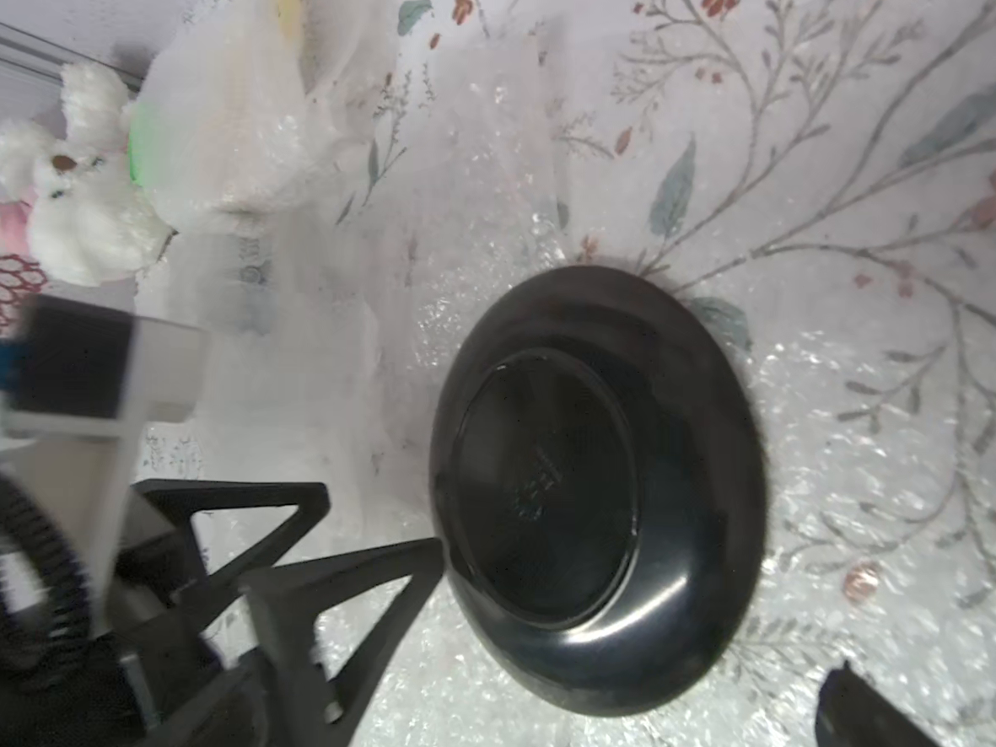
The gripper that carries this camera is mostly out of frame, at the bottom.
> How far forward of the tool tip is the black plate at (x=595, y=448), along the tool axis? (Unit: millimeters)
98 mm.
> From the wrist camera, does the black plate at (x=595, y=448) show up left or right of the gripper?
Right.
